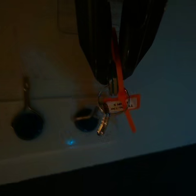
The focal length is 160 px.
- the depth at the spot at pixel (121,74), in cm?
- approximately 8.9 centimetres
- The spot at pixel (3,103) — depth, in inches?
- approximately 4.8 inches
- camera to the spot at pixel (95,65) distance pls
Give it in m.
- approximately 0.086 metres
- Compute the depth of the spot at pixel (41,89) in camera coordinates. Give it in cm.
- approximately 13.3 centimetres
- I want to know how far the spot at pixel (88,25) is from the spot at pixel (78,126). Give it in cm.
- approximately 9.0 centimetres
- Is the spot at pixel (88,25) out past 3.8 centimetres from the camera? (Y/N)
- Y
